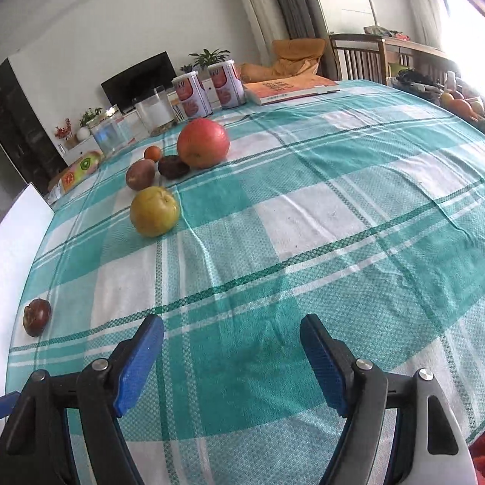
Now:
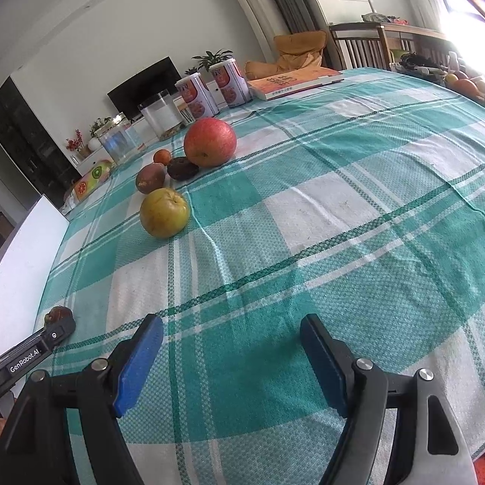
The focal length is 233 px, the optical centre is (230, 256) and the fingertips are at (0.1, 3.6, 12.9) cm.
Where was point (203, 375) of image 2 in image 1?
[191, 375]
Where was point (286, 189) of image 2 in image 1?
[276, 196]
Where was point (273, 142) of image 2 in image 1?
[265, 147]
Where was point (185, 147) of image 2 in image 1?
[178, 146]
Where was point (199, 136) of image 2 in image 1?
[193, 136]
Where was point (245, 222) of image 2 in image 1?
[234, 226]
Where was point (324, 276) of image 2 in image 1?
[309, 284]
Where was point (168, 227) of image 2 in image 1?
[157, 226]
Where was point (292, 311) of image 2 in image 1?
[278, 316]
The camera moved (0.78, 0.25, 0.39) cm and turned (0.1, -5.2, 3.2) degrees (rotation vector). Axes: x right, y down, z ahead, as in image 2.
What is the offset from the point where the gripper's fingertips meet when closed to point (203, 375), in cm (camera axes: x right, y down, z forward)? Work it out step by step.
In image 1: (191, 375)
Lens distortion: too large to triangulate
Depth by eye ≈ 12.7 cm
Right of the camera ≈ -1.6 cm
Down from the camera ≈ 7.2 cm
Offset = (right, down, depth) - fingertips = (-1.6, 7.2, 12.7) - (0.1, 3.6, 12.9) = (-1.7, 3.6, -0.2) cm
Would closing now pinch that exact spot? no
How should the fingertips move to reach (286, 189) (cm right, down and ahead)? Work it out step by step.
In image 1: (276, 196)
Lens distortion: small
With the camera's turn undone = (276, 196) rotated by (-0.1, 5.2, -3.2) degrees = (295, 192)
Disparity in x = 295 - 286 = 9 px, too small to triangulate
Depth by eye ≈ 20.5 cm
Right of the camera ≈ 5.1 cm
Down from the camera ≈ -6.2 cm
Offset = (right, down, depth) - fingertips = (5.1, -6.2, 20.5) - (0.1, 3.6, 12.9) = (5.0, -9.8, 7.6) cm
Would closing now pinch that exact spot? no
